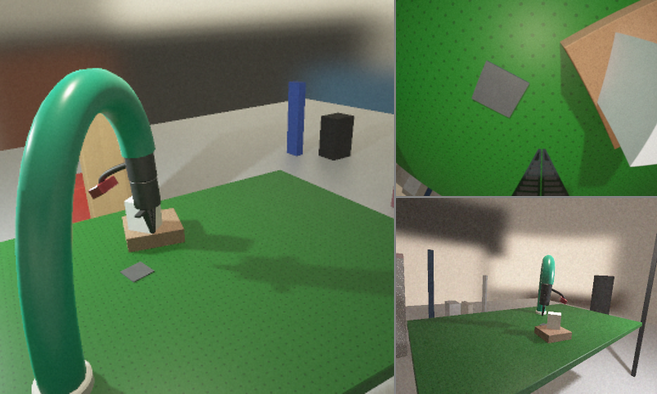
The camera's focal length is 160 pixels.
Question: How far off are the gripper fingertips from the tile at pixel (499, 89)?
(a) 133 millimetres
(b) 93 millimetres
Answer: b

